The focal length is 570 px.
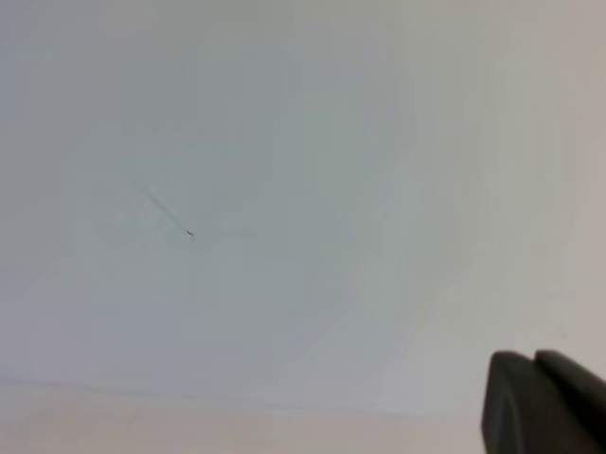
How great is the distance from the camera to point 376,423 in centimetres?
61.2

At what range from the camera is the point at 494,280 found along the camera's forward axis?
54.3cm

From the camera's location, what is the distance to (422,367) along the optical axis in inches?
23.49

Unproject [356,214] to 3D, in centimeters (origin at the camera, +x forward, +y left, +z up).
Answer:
(51.0, -5.7, 2.6)

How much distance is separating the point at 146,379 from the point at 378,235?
0.985ft

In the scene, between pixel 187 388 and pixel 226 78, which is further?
pixel 187 388

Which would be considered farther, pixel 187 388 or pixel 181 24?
pixel 187 388

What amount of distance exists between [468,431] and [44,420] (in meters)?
0.439

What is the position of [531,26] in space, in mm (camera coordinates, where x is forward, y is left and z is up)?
(431, -177, 161)

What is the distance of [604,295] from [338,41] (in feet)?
1.140

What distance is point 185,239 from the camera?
1.777 ft

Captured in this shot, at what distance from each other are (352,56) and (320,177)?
0.102 m

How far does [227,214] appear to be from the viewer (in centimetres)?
51.9

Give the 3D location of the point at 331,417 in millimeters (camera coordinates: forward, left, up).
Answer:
(616, -42, -186)

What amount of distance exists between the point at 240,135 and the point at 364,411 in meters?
0.330

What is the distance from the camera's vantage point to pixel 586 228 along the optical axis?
0.502 metres

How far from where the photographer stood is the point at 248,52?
453 millimetres

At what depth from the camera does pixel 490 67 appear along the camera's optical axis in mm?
446

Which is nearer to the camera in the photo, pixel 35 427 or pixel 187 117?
pixel 187 117

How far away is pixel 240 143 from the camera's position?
0.487 m

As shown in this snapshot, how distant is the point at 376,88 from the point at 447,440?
36.4 cm
